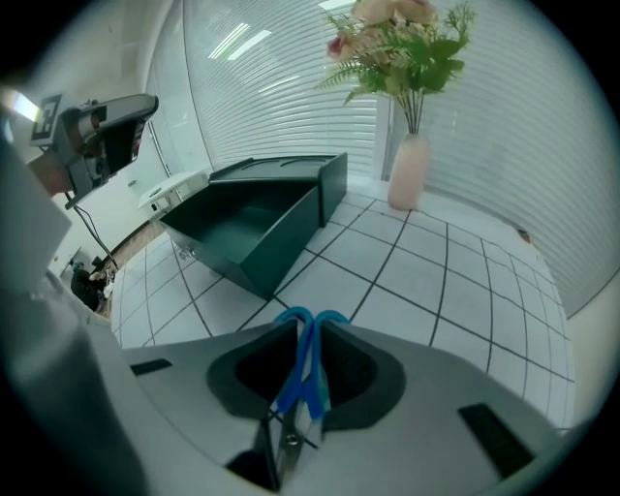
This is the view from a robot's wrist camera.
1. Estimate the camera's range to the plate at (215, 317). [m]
plate not found
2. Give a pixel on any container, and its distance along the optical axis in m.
(257, 218), 0.239 metres
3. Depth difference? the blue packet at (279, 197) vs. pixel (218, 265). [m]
not in frame
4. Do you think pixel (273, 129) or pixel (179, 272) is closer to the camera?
pixel (179, 272)
